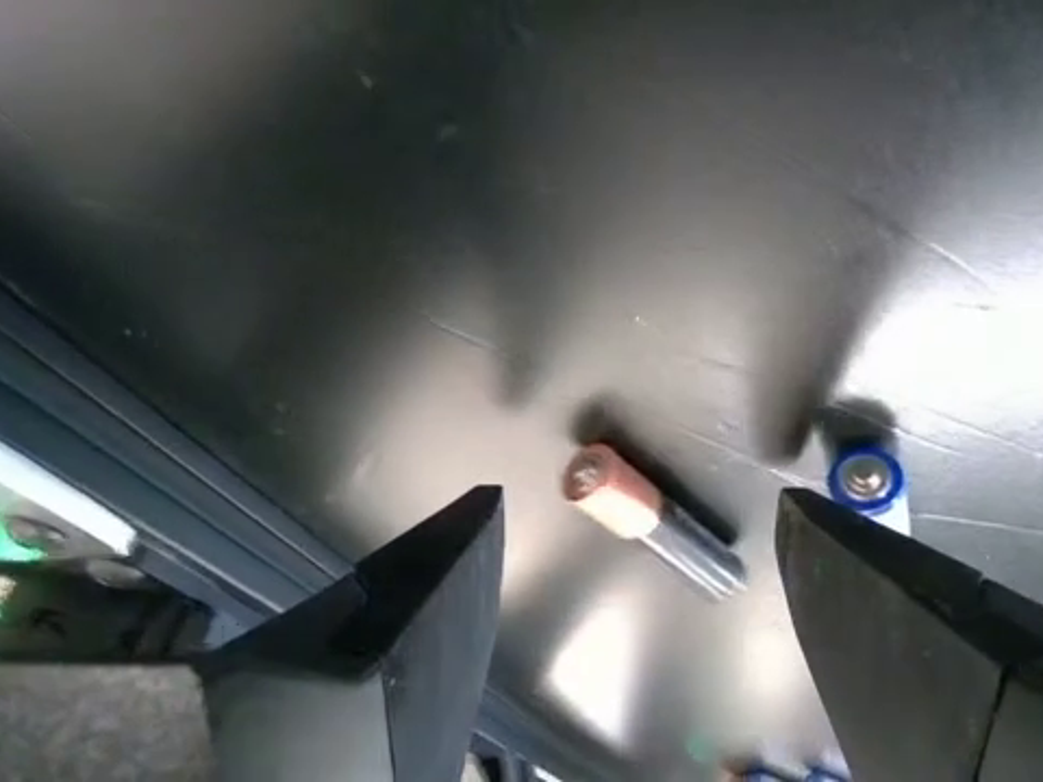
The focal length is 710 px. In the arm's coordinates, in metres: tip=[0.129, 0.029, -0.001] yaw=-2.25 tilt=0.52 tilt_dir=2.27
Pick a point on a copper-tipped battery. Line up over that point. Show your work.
Copper-tipped battery: at (648, 518)
Where the gripper would land: (641, 508)
Error right in the image ≈ 0.002 m
Error up in the image ≈ -0.002 m
Image right, in the arm's axes = (cos(yaw), sin(yaw)) = (cos(-2.25), sin(-2.25)) = (-0.628, -0.778)
Image up, in the arm's axes = (-sin(yaw), cos(yaw)) = (0.778, -0.628)
Move = error right · image right + error up · image up = 0.002 · (-0.628, -0.778) + (-0.002) · (0.778, -0.628) = (-0.003, 0.000) m
New position = tip + move = (0.129, 0.029) + (-0.003, 0.000) = (0.126, 0.029) m
Length of the move = √((-0.003)² + 0.000²) = 0.003 m
Already lined up (within 0.02 m)? 0.003 < 0.02, so yes
